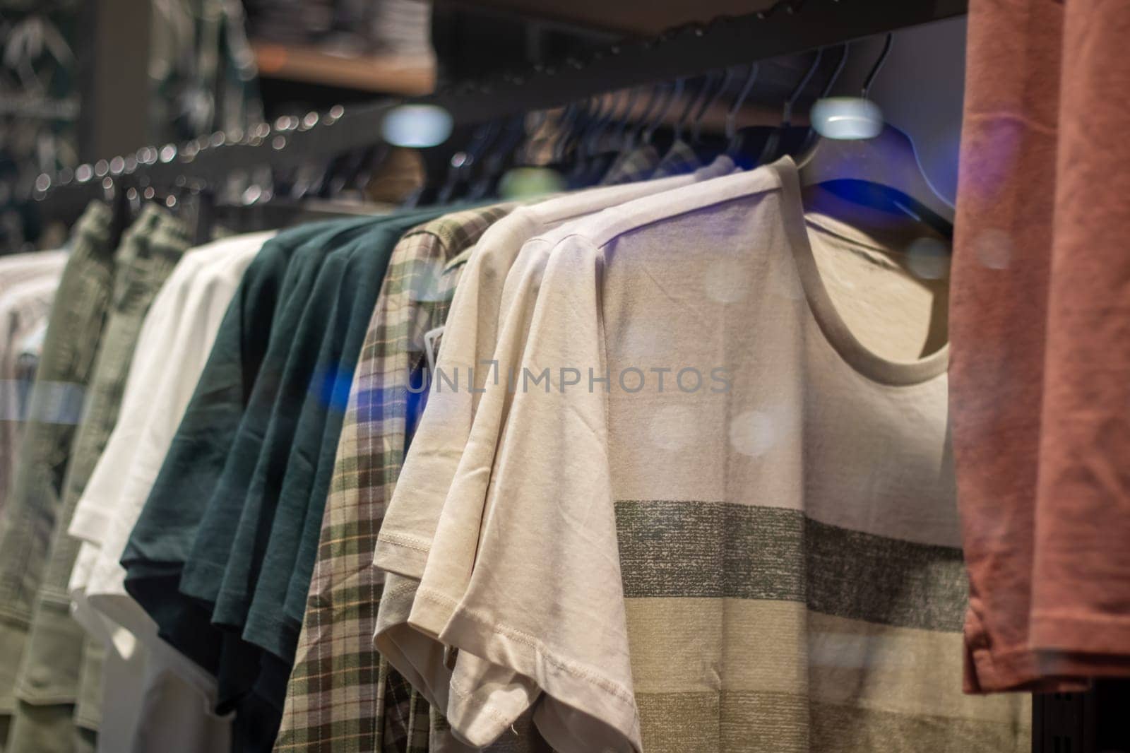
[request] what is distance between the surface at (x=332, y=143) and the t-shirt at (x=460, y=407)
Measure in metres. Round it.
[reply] 0.83 m.
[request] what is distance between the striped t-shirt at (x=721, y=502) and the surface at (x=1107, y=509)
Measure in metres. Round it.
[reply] 0.50 m.
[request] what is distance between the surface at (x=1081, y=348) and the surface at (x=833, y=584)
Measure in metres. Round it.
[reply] 0.59 m.
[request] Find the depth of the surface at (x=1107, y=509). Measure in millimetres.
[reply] 1081 mm.
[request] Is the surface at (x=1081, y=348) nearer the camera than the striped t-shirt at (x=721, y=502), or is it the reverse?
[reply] The surface at (x=1081, y=348).
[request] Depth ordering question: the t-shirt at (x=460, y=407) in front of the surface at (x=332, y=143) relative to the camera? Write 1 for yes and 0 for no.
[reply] 1
